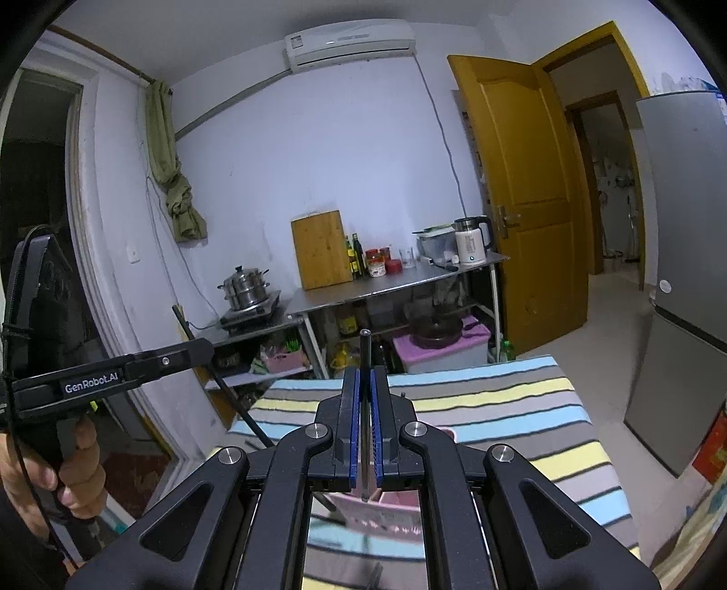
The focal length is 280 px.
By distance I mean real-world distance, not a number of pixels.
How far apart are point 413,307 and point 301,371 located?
76.4 cm

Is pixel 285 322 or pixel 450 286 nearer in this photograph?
pixel 285 322

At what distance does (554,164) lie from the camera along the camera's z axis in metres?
1.288

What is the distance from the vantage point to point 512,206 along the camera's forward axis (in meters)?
1.349

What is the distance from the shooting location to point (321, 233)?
1.616 meters

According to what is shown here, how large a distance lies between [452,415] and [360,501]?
0.923 feet

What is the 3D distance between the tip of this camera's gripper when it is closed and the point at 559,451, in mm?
388

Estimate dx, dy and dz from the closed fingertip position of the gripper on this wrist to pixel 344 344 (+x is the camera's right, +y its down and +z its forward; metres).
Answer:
(-0.114, 0.218, 1.634)

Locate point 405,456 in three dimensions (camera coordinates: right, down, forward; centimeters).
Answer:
(1.2, 4.3, 7.1)

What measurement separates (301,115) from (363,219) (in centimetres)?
80.1

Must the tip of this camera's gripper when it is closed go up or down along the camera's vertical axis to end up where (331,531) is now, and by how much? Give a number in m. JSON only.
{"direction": "down", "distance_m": 0.282}

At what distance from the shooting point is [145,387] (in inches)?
39.16

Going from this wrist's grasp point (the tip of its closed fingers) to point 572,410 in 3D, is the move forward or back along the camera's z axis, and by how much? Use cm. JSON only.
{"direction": "forward", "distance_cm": 23.0}

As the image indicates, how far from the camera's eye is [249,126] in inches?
55.80

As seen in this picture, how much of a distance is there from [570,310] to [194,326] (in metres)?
2.503

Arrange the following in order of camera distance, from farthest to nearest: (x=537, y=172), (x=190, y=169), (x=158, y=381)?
(x=190, y=169) > (x=537, y=172) > (x=158, y=381)

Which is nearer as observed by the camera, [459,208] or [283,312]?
[283,312]

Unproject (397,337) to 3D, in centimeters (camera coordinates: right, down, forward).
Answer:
(21.3, 20.0, 166.8)

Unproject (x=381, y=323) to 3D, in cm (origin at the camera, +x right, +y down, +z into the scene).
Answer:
(11.8, 11.4, 169.7)

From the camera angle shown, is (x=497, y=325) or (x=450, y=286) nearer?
(x=497, y=325)

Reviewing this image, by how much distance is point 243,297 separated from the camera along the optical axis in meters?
1.399

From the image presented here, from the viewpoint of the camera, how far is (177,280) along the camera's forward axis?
4.552 feet

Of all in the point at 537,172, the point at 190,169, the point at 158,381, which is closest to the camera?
the point at 158,381

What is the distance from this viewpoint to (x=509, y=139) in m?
1.234

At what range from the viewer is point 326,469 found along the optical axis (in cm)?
6.5

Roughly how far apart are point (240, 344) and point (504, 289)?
5.152ft

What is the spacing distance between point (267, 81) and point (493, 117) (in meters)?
1.417
